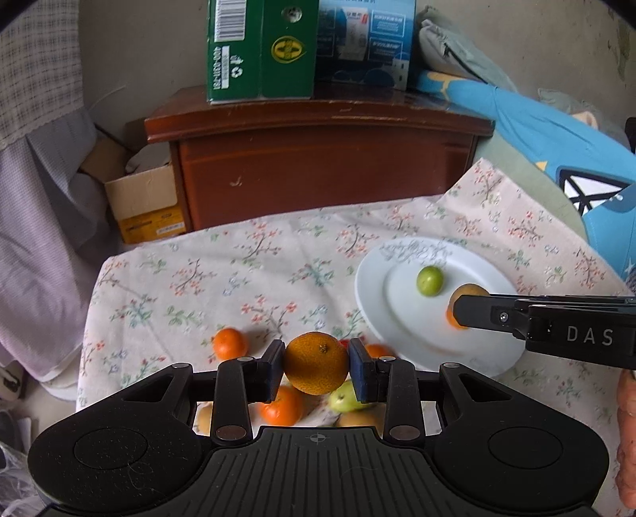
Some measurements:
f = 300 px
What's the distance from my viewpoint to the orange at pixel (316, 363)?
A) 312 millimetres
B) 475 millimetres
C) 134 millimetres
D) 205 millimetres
C
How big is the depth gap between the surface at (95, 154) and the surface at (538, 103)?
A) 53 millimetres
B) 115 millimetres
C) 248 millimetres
B
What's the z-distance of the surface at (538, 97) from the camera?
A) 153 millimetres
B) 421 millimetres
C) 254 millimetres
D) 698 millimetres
D
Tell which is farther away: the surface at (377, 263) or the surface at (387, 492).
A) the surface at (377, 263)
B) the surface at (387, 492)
A
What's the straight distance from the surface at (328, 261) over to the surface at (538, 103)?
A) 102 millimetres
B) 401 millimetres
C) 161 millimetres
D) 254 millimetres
B
